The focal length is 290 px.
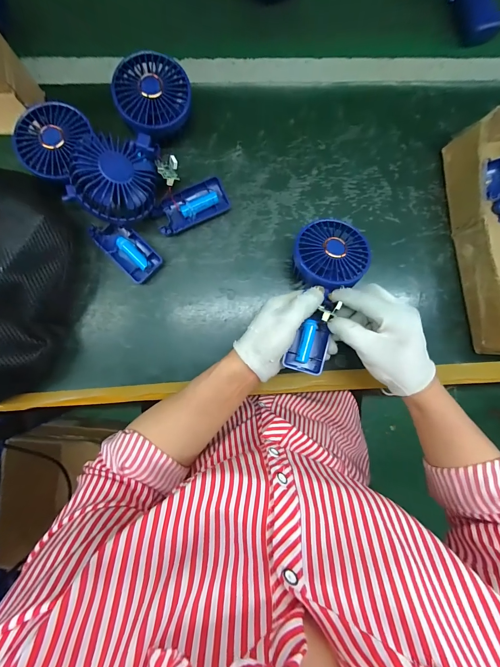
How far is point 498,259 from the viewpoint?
43.2cm

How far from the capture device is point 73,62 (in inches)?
15.13

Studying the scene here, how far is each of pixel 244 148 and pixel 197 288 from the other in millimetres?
195

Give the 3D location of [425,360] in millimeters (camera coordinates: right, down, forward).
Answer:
(183, 28, 301)

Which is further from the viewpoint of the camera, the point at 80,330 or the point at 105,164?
the point at 80,330

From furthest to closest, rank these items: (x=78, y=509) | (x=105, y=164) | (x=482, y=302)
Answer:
(x=482, y=302), (x=105, y=164), (x=78, y=509)

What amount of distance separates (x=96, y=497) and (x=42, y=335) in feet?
0.610

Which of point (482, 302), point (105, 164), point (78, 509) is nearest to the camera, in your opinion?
point (78, 509)

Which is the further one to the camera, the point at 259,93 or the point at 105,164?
the point at 259,93

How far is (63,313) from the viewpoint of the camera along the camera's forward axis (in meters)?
0.350

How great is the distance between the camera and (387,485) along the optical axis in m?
1.001

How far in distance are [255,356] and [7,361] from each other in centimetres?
27.6

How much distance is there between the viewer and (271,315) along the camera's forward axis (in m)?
0.310

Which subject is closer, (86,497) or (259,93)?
(86,497)

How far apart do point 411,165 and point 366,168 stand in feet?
0.199

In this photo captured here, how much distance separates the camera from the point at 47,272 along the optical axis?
0.326 meters

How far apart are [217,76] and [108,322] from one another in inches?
14.11

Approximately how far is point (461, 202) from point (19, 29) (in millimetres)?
620

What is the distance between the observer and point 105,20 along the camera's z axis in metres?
0.421

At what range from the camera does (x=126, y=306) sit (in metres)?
0.376

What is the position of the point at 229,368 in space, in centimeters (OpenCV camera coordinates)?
(-2.3, 3.9, 31.7)

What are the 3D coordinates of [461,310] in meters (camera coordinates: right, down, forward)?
(0.287, -0.031, 0.392)

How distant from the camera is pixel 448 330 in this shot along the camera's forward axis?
0.397 metres
